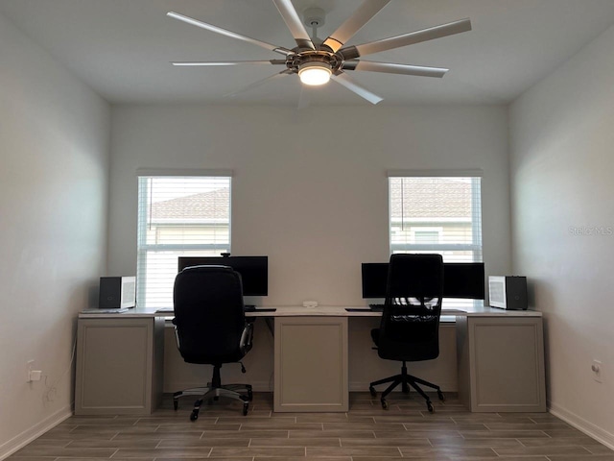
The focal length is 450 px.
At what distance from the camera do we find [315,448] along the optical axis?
9.76 ft

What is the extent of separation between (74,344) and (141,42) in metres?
2.47

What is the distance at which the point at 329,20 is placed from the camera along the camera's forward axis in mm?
2900

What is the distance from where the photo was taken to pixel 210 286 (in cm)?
340

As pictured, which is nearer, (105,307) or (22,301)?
(22,301)

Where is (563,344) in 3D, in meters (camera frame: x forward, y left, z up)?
(3.54, -2.03, -0.90)

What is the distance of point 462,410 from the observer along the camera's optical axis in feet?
12.3

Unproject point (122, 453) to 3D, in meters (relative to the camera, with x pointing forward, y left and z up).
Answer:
(2.90, 1.20, -1.44)

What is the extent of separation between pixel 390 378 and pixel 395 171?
1956mm

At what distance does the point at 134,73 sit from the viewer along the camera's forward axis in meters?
3.73

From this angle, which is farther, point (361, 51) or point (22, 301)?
point (22, 301)

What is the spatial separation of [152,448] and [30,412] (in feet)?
3.07

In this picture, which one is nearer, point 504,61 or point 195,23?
point 195,23

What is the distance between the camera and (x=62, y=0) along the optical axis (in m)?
2.67

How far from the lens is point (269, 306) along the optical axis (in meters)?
4.28

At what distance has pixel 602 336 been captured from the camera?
10.2 ft

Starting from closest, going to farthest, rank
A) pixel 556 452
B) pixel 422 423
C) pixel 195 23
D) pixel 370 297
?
pixel 195 23
pixel 556 452
pixel 422 423
pixel 370 297

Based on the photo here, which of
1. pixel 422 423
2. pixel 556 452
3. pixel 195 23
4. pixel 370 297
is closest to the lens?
pixel 195 23

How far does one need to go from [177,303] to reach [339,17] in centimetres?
234

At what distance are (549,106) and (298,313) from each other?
2726 mm

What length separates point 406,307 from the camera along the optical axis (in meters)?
3.63

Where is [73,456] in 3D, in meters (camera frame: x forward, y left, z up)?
(2.86, 1.50, -1.45)

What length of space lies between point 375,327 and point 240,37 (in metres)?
2.91
